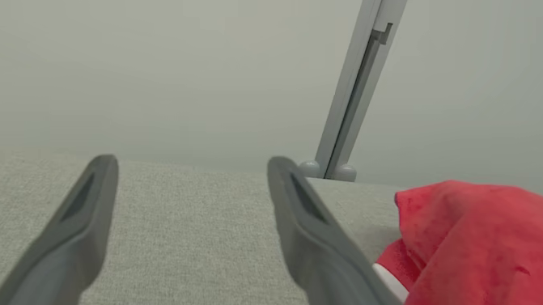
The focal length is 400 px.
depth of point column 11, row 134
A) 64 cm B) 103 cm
A
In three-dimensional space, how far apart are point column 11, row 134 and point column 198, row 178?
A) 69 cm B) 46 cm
B
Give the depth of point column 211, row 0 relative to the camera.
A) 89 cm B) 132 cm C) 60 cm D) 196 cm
C
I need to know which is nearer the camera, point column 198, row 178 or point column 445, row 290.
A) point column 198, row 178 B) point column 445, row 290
B
